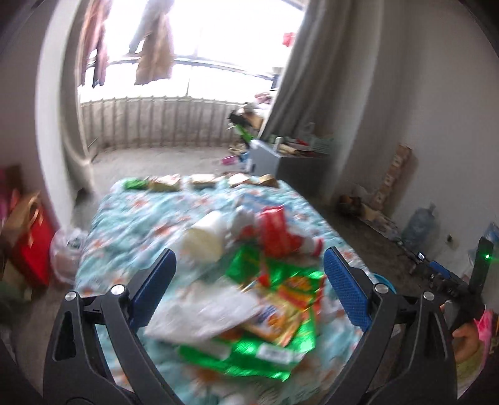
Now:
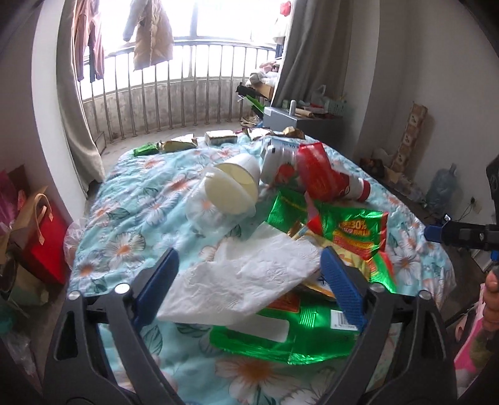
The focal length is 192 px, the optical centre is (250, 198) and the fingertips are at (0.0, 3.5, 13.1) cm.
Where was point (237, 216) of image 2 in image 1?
[206, 265]
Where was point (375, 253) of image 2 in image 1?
[310, 305]
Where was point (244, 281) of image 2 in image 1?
[202, 319]
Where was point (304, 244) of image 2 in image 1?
[248, 297]
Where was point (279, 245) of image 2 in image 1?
[230, 296]
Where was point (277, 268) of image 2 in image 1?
[225, 312]
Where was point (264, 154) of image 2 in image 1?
[234, 210]
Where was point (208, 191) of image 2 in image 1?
[183, 245]
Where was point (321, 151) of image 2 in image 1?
[279, 217]
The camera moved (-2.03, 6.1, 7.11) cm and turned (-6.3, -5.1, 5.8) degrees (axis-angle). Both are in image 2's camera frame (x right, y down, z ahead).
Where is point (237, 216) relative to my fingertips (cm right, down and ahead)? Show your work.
Match in image 1: (206, 265)
Lens distortion: too large to triangulate
Depth by eye ≈ 25.4 cm
Right of the camera = (x − centre x) × depth ÷ focal length = (237 − 250) × 25.4 ÷ 192 = -1.7 cm
Down from the camera = (y − centre y) × depth ÷ focal length = (216 − 198) × 25.4 ÷ 192 = 2.4 cm
From the fingertips = (right, down, depth) − fingertips = (-1.7, 2.4, 25.4) − (0.0, 3.5, 13.1) = (-1.7, -1.1, 12.3) cm
Between the fingers? no
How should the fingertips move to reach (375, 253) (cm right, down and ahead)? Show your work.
Match in image 1: (310, 305)
Lens distortion: too large to triangulate
Depth by eye ≈ 18.8 cm
Right of the camera ≈ 15.0 cm
Down from the camera ≈ 6.5 cm
From the fingertips = (right, down, depth) − fingertips = (15.0, 6.5, 18.8) − (0.0, 3.5, 13.1) = (15.0, 3.0, 5.7) cm
Between the fingers? no
